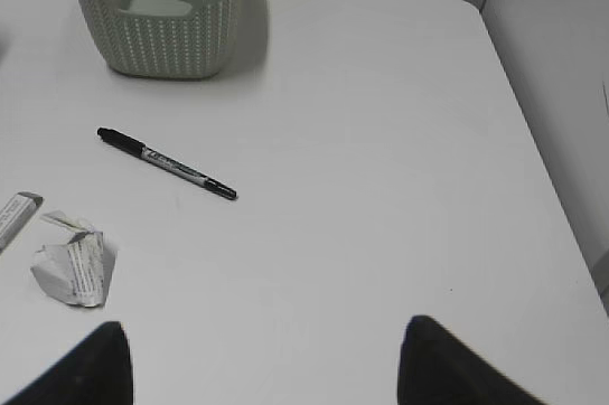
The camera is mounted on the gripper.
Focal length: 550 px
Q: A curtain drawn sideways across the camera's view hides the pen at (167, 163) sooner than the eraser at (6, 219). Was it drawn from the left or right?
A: right
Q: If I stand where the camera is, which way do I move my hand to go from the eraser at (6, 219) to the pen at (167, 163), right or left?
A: right
